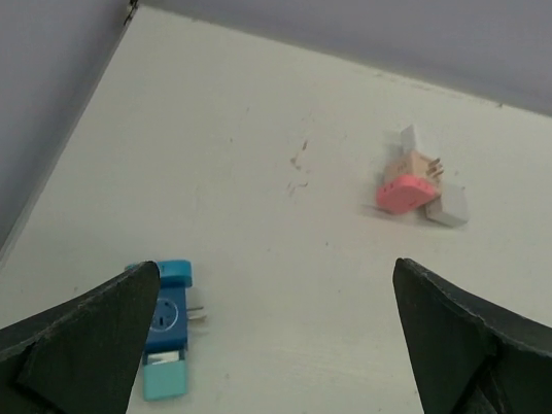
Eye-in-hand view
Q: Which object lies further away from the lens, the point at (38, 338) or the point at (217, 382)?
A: The point at (217, 382).
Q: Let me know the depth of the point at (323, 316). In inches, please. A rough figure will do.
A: 19 inches.
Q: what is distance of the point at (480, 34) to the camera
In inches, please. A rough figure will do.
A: 25 inches.
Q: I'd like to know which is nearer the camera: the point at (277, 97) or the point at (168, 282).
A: The point at (168, 282).
